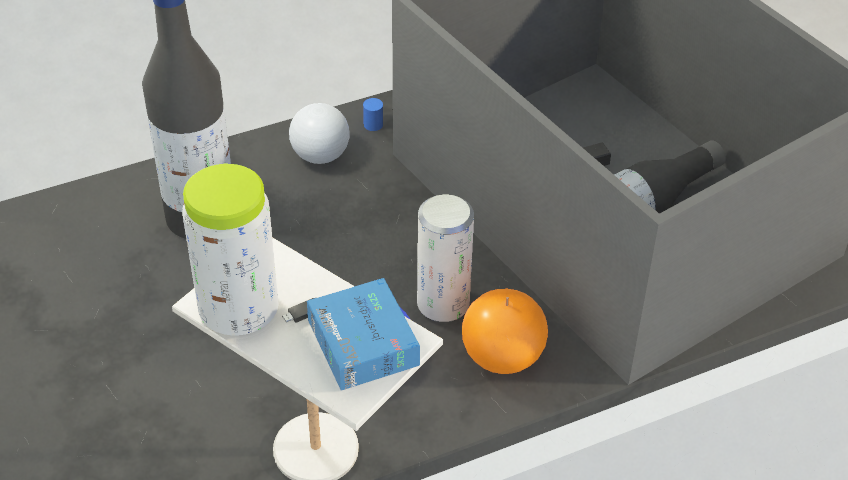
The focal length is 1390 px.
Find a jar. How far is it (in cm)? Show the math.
Pixel: (230, 248)
Opposite edges: (189, 254), (272, 244)
Size in pixels = √((272 − 189)² + (254 − 244)²) = 84 px
Real size ≈ 6.4 cm
Distance from the camera = focal length × real size / size in pixels = 1390 × 6.4 / 84 = 105.9 cm
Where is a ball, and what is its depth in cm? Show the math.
Pixel: (319, 133)
Opposite edges: (319, 103), (319, 163)
Size in pixels = 163 − 103 = 60 px
Real size ≈ 6.5 cm
Distance from the camera = focal length × real size / size in pixels = 1390 × 6.5 / 60 = 150.6 cm
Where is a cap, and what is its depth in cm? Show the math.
Pixel: (373, 114)
Opposite edges: (373, 98), (373, 130)
Size in pixels = 130 − 98 = 32 px
Real size ≈ 3.6 cm
Distance from the camera = focal length × real size / size in pixels = 1390 × 3.6 / 32 = 156.4 cm
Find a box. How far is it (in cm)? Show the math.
Pixel: (363, 333)
Opposite edges: (320, 346), (405, 319)
Size in pixels = √((405 − 320)² + (346 − 319)²) = 89 px
Real size ≈ 7.1 cm
Distance from the camera = focal length × real size / size in pixels = 1390 × 7.1 / 89 = 110.9 cm
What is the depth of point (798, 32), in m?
1.371
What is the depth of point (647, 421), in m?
0.867
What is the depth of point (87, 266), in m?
1.442
